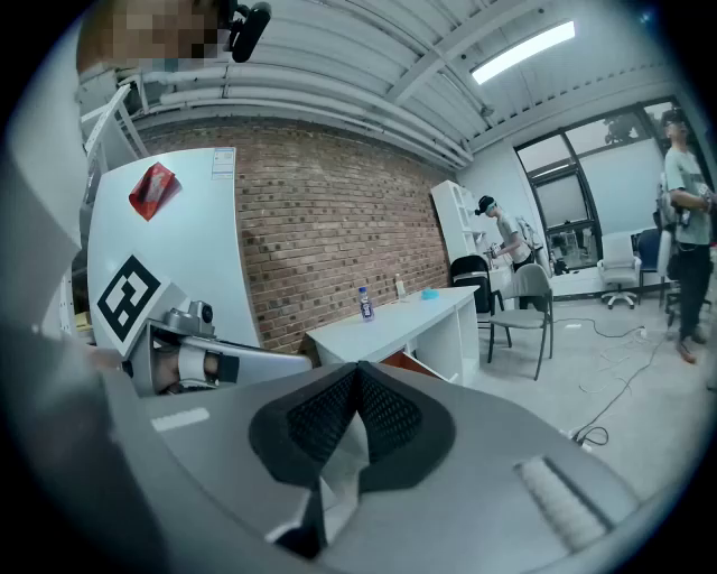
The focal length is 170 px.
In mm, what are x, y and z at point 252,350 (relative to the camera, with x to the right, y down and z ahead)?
(-81, 52, 108)

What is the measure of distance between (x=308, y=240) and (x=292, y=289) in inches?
13.67

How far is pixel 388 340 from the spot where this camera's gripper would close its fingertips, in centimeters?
59.5

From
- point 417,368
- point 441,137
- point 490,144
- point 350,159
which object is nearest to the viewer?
point 417,368

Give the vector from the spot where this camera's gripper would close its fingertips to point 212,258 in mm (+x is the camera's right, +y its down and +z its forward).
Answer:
(-380, -110, 250)

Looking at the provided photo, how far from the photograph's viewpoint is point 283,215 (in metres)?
1.031

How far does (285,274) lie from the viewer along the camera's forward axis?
100.6 centimetres

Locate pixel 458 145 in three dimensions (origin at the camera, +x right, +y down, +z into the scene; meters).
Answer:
(1.668, -2.334, 2.252)

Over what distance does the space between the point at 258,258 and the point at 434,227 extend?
188.6 centimetres

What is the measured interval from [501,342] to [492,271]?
74.5 centimetres

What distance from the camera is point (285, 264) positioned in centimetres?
101.2

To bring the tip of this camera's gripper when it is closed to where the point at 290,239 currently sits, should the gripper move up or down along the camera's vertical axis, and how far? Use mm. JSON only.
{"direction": "up", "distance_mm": 319}

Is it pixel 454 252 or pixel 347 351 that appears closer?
pixel 347 351

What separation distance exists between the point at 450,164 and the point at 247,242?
3135 millimetres

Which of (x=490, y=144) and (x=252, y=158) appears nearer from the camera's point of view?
(x=252, y=158)

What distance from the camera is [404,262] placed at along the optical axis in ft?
5.196

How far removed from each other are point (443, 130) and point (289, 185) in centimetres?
247.7

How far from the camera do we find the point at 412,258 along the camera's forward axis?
1651 millimetres

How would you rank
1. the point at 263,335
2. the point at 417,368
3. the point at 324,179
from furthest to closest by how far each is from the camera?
the point at 324,179 > the point at 263,335 > the point at 417,368

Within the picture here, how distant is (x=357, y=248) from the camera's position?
4.320 feet

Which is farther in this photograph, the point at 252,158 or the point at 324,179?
the point at 324,179

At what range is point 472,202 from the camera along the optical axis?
6.882ft

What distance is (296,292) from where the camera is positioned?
1031 mm

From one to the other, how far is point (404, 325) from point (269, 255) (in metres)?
0.874

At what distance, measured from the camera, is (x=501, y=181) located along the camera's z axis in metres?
2.043

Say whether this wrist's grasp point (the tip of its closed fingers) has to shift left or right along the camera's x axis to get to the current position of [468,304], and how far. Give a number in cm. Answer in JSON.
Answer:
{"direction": "right", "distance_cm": 85.5}

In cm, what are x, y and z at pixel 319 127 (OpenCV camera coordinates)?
(-38.9, -141.1, 123.7)
